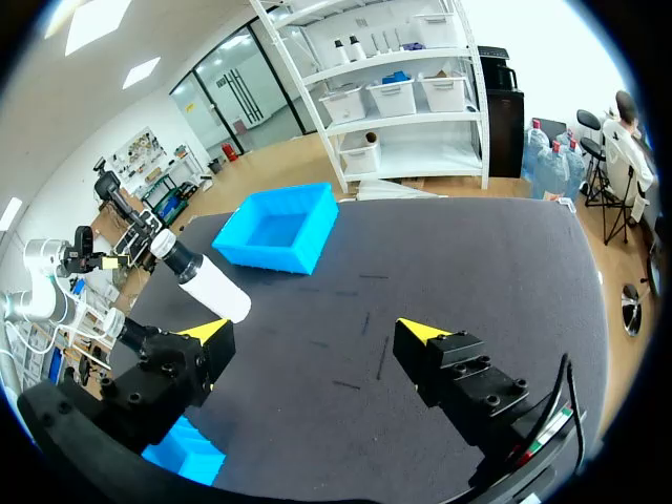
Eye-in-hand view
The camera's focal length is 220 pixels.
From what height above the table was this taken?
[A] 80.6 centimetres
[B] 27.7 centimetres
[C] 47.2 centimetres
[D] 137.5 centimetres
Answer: [B] 27.7 centimetres
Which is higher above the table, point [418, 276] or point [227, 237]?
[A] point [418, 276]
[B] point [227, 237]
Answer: [B] point [227, 237]
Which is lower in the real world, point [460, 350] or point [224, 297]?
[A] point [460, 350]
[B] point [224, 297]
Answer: [B] point [224, 297]
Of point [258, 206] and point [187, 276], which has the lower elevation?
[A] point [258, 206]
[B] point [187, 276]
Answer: [A] point [258, 206]
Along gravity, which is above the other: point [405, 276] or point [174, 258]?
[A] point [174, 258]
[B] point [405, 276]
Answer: [A] point [174, 258]
